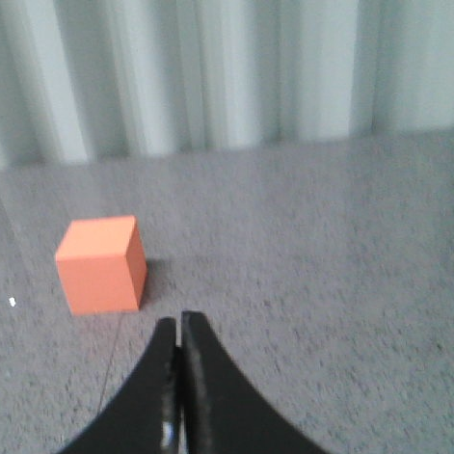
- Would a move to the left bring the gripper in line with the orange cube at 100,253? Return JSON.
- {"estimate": true}
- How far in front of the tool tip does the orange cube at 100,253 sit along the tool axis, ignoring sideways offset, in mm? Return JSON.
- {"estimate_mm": 254}
